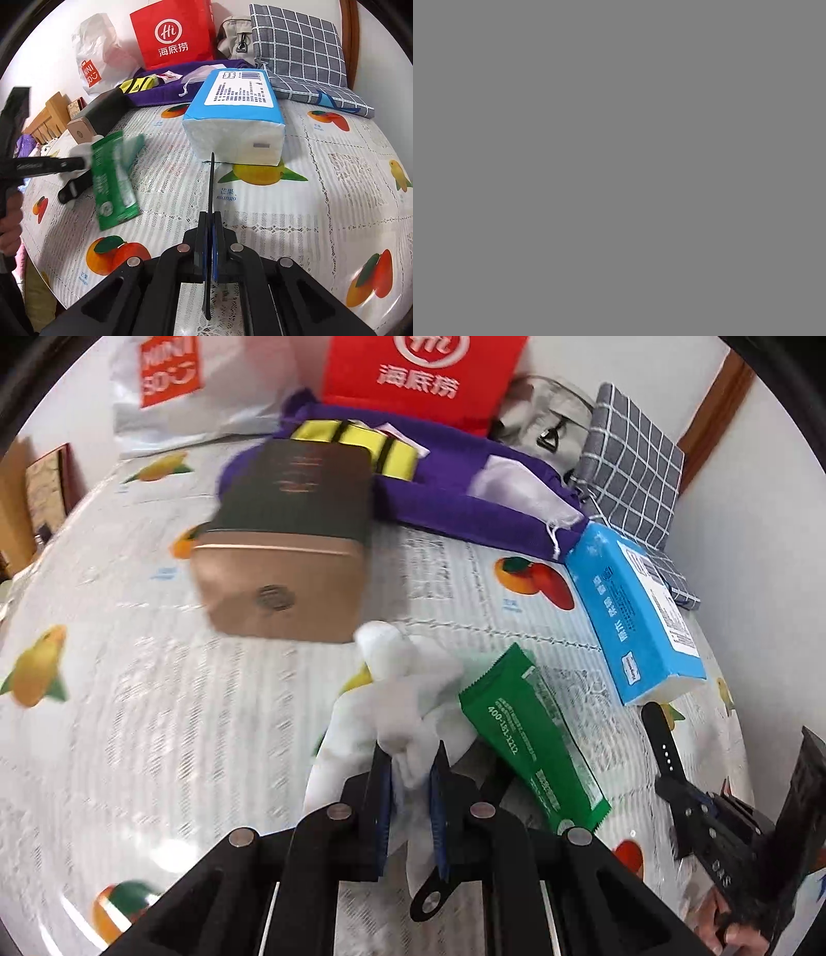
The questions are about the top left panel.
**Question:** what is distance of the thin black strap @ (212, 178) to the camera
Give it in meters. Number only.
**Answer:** 0.142

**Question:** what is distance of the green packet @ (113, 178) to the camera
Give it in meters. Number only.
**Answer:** 0.160

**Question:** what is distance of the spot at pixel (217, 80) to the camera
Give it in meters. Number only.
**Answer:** 0.176

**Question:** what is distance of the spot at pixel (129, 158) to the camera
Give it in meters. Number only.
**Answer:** 0.183

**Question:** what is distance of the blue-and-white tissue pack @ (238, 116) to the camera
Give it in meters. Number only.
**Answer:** 0.122

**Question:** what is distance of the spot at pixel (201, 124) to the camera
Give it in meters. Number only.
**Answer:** 0.130

